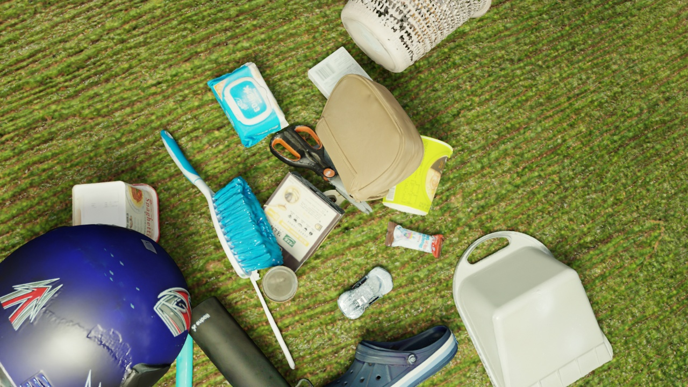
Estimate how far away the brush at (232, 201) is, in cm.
81.0
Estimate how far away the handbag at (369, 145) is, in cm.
79.8
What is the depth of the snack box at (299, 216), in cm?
82.2
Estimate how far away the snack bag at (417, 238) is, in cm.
86.3
